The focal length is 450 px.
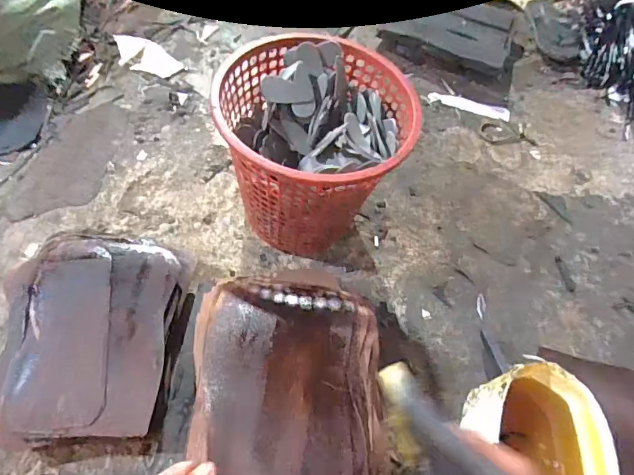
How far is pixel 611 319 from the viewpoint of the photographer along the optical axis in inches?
27.46

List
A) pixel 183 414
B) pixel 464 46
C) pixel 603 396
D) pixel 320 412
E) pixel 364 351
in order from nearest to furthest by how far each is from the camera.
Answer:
1. pixel 320 412
2. pixel 364 351
3. pixel 183 414
4. pixel 603 396
5. pixel 464 46

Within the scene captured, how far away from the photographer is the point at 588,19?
1.09 meters

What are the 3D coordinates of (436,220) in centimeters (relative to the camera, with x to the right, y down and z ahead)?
(20.1, -2.9, 77.1)

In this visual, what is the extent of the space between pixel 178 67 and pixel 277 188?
496mm

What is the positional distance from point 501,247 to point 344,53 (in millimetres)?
390

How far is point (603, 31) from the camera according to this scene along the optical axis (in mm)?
1056

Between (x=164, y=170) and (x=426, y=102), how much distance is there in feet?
1.79

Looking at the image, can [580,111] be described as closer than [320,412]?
No

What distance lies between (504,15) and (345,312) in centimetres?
94.2

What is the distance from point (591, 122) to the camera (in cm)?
95.9

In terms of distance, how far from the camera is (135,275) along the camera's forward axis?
1.909 feet

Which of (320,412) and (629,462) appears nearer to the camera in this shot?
(320,412)

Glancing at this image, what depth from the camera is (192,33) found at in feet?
3.15

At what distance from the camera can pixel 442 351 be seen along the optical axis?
0.64 meters

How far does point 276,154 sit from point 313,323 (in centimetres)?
26.0

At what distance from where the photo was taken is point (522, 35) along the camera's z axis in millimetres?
1062

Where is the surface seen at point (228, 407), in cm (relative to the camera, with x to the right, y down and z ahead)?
(-8.7, 16.6, 43.8)

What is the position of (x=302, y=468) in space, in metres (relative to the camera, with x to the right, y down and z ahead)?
(-0.015, 0.219, 0.425)

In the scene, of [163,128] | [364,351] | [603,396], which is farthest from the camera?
[163,128]

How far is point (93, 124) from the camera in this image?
80.8cm

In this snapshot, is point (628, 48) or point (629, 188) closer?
point (629, 188)

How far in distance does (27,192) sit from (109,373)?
1.352ft
